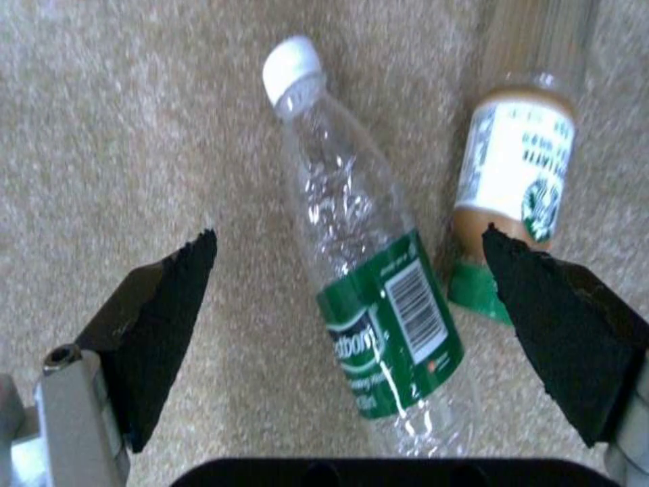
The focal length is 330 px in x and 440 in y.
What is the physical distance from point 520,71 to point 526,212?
0.061m

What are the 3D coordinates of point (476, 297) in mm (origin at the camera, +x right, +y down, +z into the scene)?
(80, 22, 175)

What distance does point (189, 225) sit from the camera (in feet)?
0.689

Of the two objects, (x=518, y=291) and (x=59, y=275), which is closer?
(x=518, y=291)

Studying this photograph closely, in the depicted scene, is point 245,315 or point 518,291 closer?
point 518,291

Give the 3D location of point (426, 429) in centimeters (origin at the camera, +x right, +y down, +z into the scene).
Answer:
(4.7, 6.6, 15.5)

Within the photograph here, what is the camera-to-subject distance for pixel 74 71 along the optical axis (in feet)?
0.682

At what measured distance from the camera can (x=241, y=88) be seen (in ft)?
0.700

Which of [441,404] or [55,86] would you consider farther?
[55,86]

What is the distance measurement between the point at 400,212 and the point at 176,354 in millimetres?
114

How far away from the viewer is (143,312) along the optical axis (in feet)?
0.263

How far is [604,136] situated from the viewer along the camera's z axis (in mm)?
223

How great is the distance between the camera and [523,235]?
0.167 metres

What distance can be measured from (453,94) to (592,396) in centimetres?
17.4

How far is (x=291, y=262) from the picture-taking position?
21.3 centimetres

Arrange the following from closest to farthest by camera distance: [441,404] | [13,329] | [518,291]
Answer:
[518,291] → [441,404] → [13,329]

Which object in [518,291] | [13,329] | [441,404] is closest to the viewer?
[518,291]

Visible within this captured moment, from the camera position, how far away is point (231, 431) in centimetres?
20.8

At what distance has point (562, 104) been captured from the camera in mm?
171

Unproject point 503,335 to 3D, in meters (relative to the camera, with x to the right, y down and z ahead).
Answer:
(0.118, 0.046, 0.218)

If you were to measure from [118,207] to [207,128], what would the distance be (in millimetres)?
67

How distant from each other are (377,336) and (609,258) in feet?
0.599

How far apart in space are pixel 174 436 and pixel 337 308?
12.9 cm
